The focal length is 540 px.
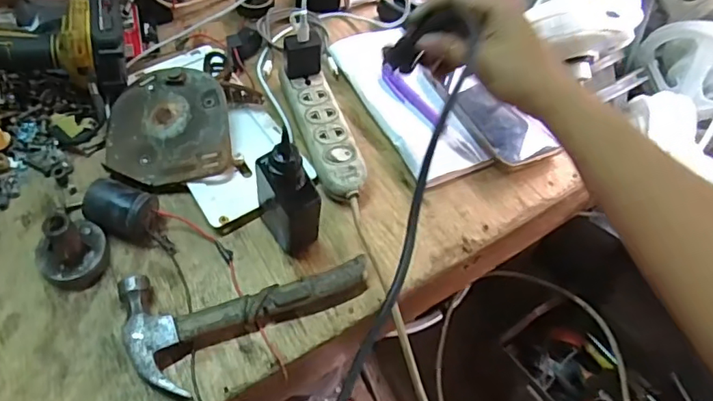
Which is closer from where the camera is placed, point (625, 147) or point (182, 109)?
point (625, 147)

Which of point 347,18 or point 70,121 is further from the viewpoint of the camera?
point 347,18

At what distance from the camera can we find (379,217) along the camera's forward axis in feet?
1.715

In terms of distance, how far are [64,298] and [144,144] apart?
163 mm

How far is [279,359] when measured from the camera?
43.9 centimetres

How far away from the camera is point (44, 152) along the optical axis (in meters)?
0.513

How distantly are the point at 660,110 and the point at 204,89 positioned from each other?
51.9 centimetres

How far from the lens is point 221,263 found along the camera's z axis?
47.5 centimetres

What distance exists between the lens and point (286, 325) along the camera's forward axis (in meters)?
0.455

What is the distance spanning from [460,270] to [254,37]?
0.349m

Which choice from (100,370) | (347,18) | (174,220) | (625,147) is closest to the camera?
(625,147)

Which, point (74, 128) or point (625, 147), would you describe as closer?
point (625, 147)

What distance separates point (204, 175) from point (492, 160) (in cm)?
28.5

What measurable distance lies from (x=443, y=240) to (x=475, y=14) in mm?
207

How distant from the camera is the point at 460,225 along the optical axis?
1.727 ft

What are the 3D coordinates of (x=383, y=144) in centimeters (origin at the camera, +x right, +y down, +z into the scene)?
(2.6, -6.1, 57.3)

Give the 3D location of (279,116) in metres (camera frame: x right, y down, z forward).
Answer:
(-0.082, -0.089, 0.559)

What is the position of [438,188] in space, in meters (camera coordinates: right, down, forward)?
(0.078, -0.013, 0.549)

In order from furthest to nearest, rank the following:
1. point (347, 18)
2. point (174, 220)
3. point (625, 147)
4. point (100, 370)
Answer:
point (347, 18) → point (174, 220) → point (100, 370) → point (625, 147)

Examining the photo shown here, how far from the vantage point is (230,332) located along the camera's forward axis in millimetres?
444

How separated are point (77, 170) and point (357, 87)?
1.009ft

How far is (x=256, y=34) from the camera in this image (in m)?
0.621

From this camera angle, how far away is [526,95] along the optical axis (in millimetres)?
407
